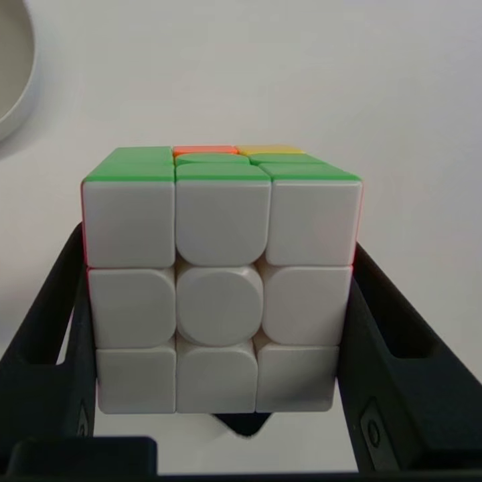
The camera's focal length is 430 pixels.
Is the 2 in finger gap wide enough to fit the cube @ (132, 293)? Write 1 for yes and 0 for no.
1
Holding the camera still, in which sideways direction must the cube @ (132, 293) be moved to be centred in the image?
right
